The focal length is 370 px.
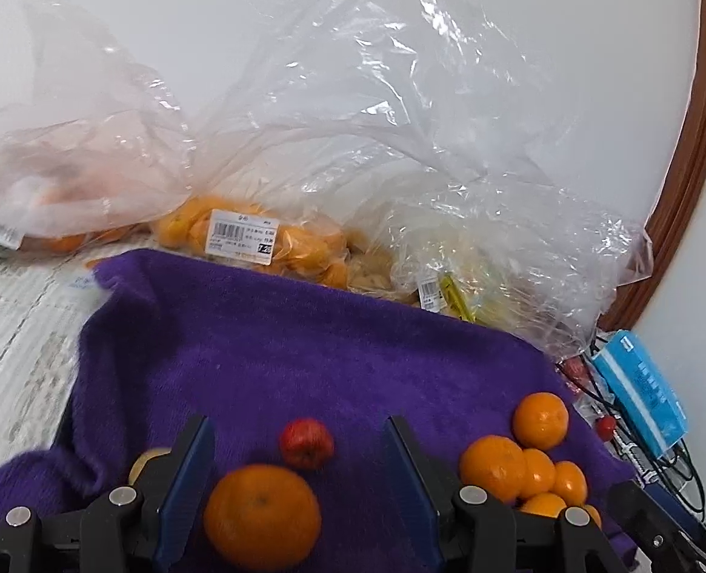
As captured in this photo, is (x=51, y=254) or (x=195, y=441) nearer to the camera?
(x=195, y=441)

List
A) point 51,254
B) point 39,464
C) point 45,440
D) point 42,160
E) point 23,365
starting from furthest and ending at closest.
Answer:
1. point 51,254
2. point 42,160
3. point 23,365
4. point 45,440
5. point 39,464

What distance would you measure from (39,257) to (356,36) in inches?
9.94

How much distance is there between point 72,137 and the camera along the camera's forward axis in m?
0.158

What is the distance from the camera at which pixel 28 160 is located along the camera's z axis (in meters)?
0.163

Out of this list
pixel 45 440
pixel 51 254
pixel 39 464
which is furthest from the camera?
pixel 51 254

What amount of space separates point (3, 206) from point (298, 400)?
0.238 meters

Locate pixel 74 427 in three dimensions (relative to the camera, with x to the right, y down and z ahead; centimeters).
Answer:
(-9.8, 4.9, 9.8)

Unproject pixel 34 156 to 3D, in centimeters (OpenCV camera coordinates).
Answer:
(-19.6, -9.2, 16.2)

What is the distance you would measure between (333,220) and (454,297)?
11.9 centimetres

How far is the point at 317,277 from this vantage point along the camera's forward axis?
0.300 meters

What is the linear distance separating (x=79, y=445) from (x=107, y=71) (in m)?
0.185

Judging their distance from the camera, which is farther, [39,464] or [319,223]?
[319,223]

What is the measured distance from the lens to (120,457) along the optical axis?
0.354 feet

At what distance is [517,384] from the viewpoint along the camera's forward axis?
0.294 m

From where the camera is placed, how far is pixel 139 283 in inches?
6.67

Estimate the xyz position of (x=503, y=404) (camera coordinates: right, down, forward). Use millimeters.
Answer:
(125, 91, 273)

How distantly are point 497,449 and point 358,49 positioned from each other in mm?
211

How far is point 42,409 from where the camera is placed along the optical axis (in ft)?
0.400

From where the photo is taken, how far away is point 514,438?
242mm

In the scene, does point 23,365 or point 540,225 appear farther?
point 540,225

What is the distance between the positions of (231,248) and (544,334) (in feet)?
0.919

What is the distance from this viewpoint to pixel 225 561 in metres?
0.106
